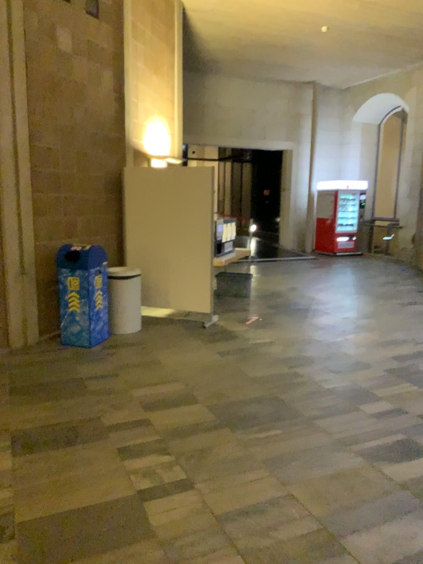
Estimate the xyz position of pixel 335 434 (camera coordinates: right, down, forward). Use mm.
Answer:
(830, 1057, 3148)

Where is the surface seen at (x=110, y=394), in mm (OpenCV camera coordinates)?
(-794, 937, 3727)

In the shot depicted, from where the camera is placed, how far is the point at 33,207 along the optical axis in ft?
15.8

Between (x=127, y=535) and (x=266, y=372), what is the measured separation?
2262 millimetres

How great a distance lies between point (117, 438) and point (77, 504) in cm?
66

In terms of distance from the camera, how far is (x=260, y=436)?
3.11 meters

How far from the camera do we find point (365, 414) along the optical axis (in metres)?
3.45

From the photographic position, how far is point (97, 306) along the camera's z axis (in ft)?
16.0

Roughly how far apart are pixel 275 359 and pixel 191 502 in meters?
2.28

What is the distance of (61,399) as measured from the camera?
362 centimetres

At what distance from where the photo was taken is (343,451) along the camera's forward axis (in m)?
2.93

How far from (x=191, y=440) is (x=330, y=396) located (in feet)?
4.25

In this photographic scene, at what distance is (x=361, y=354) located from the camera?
4.64 m

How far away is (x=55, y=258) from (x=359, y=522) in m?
3.86

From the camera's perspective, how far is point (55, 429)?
3131 millimetres

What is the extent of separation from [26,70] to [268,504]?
4.35 metres

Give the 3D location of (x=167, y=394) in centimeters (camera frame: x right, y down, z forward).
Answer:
(-34, 94, 374)

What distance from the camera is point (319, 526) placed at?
224cm
